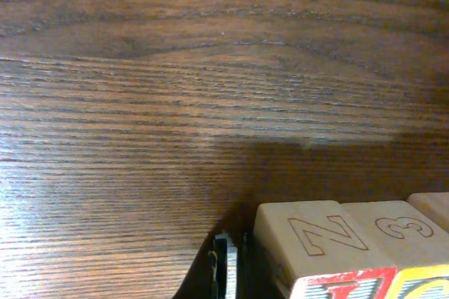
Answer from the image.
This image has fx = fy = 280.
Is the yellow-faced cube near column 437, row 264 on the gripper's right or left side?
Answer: Going by the photo, right.
